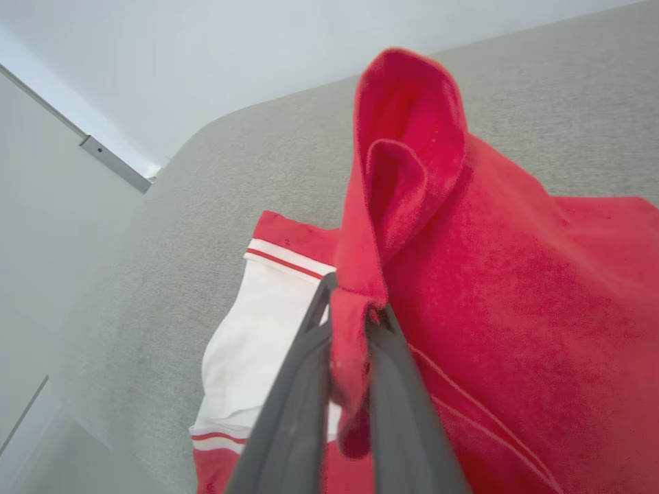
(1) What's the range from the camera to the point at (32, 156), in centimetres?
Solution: 105.4 centimetres
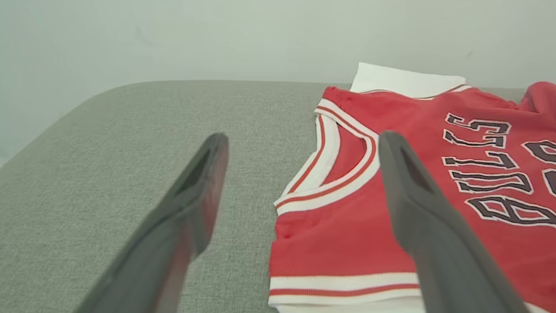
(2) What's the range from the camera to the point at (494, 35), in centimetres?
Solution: 60.6 centimetres
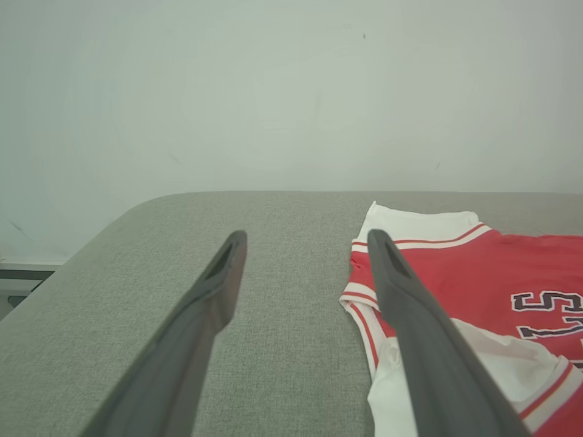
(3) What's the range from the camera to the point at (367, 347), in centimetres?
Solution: 22.2 centimetres
